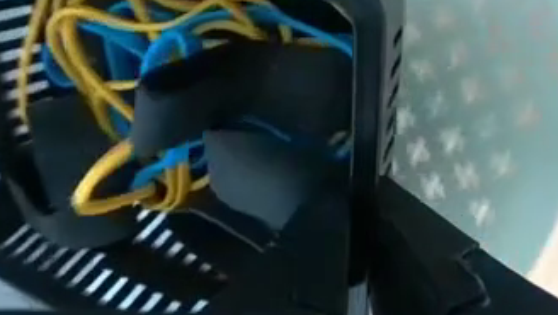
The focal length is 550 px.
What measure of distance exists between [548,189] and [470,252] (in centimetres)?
8.7

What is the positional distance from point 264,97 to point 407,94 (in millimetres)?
48

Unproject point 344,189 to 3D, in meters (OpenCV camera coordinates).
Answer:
(0.012, 0.006, 0.098)

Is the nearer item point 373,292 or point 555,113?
point 373,292

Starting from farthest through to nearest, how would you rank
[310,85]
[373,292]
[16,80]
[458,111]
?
[16,80], [458,111], [310,85], [373,292]

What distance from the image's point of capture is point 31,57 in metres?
0.19

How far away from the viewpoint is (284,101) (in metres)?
0.14

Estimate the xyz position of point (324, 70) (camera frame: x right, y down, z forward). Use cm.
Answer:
(1.1, -2.1, 13.0)

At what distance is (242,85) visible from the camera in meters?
0.14

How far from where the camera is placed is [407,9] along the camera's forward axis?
0.509 ft

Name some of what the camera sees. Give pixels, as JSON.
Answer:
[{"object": "black perforated basket", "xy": [94, 85]}]

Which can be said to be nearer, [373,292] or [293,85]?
[373,292]

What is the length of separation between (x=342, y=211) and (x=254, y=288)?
27 millimetres

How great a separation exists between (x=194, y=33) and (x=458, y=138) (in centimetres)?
8.0

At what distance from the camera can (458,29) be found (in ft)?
0.49

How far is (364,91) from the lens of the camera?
86mm

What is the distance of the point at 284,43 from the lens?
0.441 ft

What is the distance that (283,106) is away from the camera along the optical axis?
0.14m
